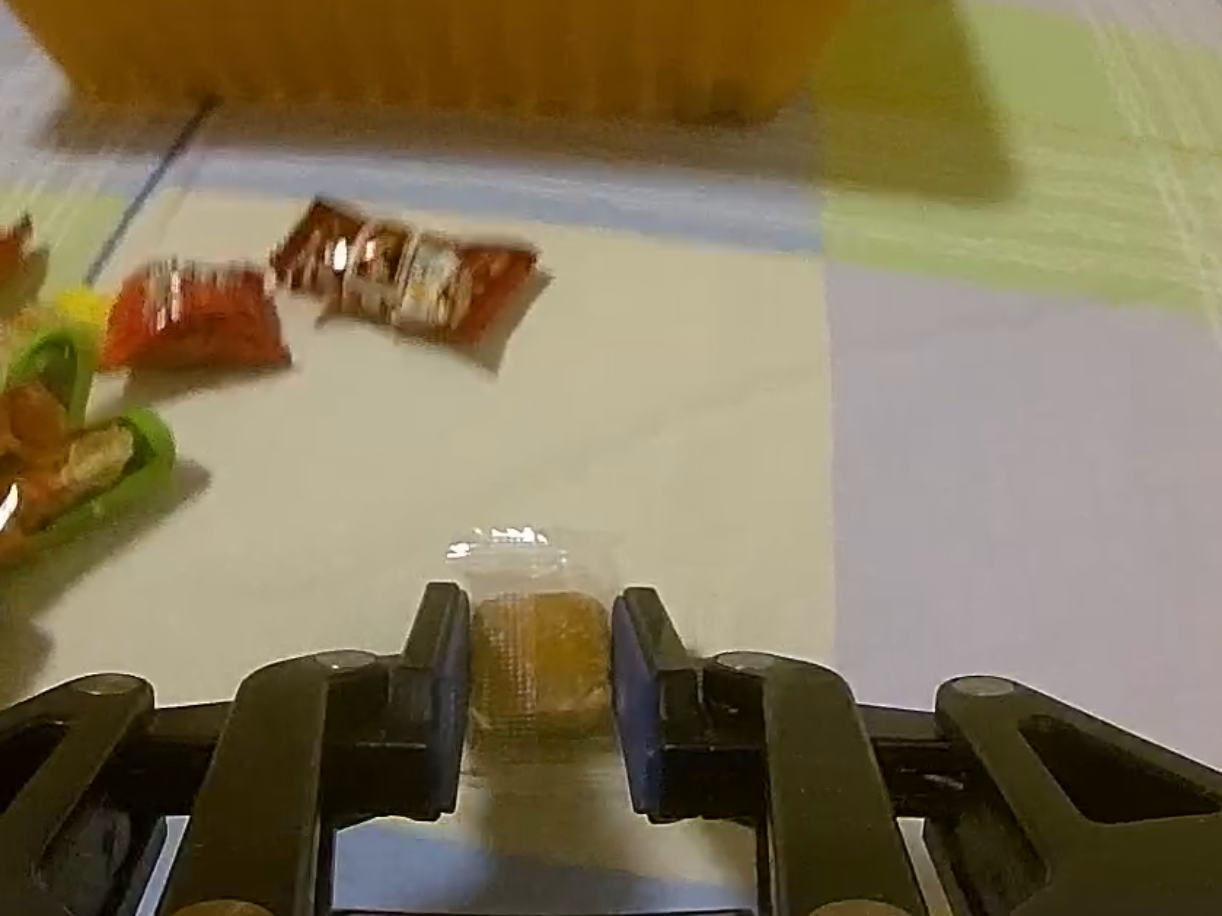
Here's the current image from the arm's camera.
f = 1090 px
For the brown candy at pixel [440, 287], the width is 2.0 cm.
The true length of the brown candy at pixel [440, 287], not its pixel size, is 5.2 cm.
